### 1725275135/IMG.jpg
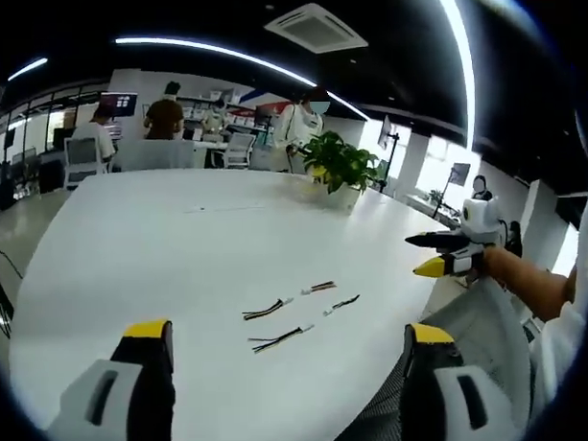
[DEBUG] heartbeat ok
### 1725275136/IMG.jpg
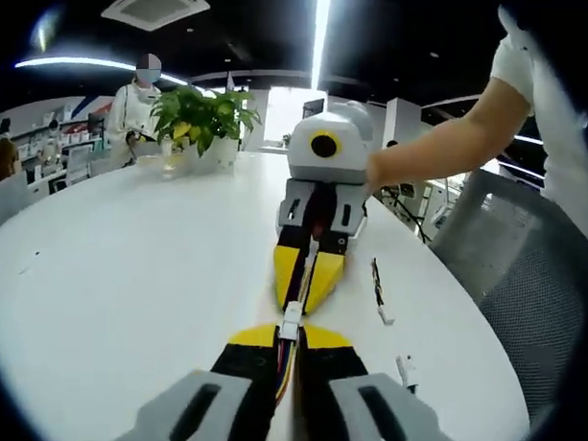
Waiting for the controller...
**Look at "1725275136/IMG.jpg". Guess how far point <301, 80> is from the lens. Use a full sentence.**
Judging by eye, point <301, 80> is 442.6 centimetres from the camera.

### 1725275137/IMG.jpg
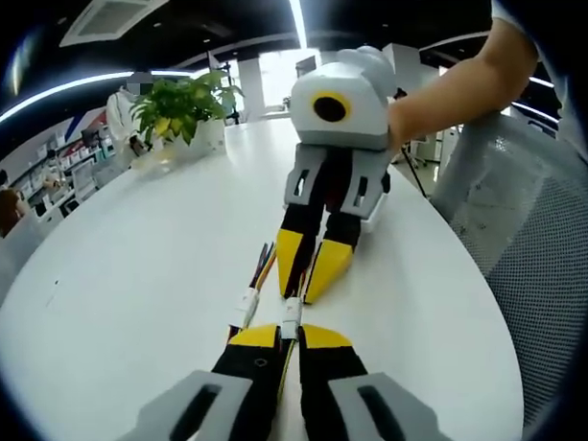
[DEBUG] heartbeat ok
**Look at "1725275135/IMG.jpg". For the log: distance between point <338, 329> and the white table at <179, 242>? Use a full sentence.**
The distance from point <338, 329> to the white table at <179, 242> is 34.7 centimetres.

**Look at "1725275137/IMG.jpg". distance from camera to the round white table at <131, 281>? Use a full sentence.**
From the lens, the round white table at <131, 281> is about 16.3 centimetres away.

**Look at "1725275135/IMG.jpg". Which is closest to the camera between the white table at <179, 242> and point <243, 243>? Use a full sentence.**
Of the white table at <179, 242> and point <243, 243>, the lower depth value goes to the white table at <179, 242>.

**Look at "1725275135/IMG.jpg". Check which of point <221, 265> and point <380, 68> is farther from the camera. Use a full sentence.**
Checking point <221, 265> against point <380, 68>, the farther from the camera turns out to be point <380, 68>.

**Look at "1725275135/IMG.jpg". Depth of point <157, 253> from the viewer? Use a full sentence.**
The photo places point <157, 253> at a depth of 32.4 centimetres.

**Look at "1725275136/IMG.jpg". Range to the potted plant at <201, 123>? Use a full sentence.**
Measured from the camera, the potted plant at <201, 123> is 50.5 centimetres away.

